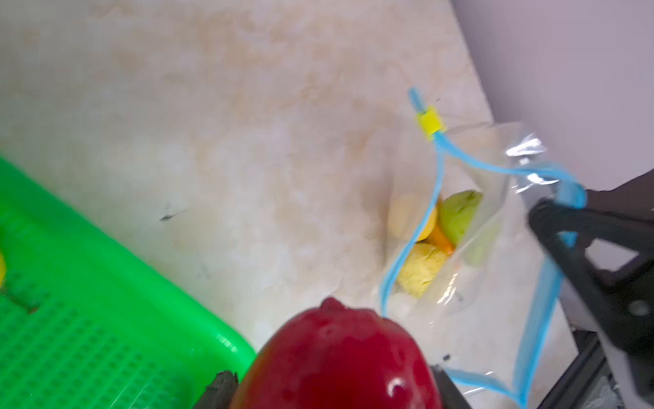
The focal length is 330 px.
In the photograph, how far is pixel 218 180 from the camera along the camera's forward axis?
1.091ft

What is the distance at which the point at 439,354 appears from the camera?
427 millimetres

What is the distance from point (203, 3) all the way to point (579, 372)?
2.517ft

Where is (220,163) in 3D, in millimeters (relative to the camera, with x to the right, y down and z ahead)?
(-110, -39, 337)

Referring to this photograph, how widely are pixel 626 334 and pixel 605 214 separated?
5.9 centimetres

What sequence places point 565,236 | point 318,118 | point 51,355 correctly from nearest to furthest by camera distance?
point 565,236 < point 51,355 < point 318,118

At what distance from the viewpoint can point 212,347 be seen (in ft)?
0.703

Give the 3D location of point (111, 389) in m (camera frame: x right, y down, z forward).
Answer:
(-0.171, 0.137, 0.256)

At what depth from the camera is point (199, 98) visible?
0.340m

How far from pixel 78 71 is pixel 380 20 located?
40.2 centimetres

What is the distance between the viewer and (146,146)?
30.6 centimetres

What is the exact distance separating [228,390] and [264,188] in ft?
0.916

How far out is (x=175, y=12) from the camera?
34.6 cm

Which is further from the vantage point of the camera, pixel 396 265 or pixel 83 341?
pixel 396 265

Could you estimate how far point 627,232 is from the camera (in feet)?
0.521

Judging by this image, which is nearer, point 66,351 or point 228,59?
point 66,351

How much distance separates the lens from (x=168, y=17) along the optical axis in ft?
1.123

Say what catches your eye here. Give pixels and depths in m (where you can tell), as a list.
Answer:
- carrot (442, 241): 0.393 m
- pear (462, 216)
